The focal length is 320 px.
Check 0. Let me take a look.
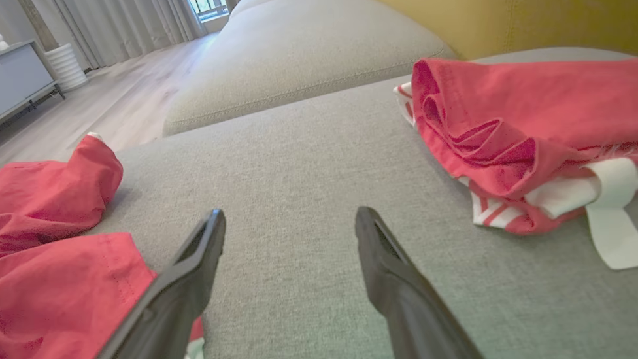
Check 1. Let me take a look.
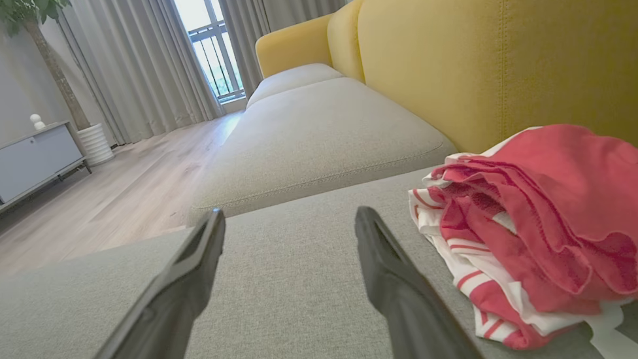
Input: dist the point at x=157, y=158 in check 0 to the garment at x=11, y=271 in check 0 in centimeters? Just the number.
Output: 18.1
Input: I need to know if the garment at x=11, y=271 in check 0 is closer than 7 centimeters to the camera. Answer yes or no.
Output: No
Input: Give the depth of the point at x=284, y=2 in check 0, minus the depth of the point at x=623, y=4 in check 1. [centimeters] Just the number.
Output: 71.9
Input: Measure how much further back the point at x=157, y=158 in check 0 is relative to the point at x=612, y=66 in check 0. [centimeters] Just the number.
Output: 9.5
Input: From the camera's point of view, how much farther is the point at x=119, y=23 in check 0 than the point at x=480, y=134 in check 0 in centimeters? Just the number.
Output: 297.8
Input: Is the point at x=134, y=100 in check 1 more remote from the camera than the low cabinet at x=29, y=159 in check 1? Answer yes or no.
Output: Yes
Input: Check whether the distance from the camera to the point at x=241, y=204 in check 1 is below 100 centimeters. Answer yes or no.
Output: Yes
